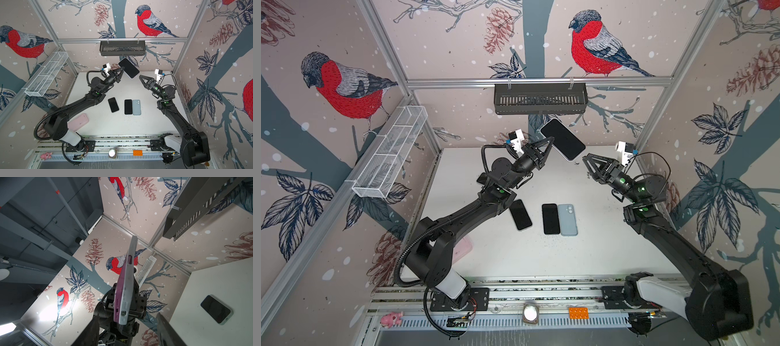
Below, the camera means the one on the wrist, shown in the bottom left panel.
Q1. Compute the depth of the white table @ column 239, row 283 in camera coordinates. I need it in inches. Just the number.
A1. 17.1

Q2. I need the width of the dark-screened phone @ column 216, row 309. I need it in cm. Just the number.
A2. 7.1

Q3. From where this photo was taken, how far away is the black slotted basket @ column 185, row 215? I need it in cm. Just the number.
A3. 31.6

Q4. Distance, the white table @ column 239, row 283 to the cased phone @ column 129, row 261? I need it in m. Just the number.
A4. 0.579

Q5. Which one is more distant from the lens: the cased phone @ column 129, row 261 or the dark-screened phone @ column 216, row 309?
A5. dark-screened phone

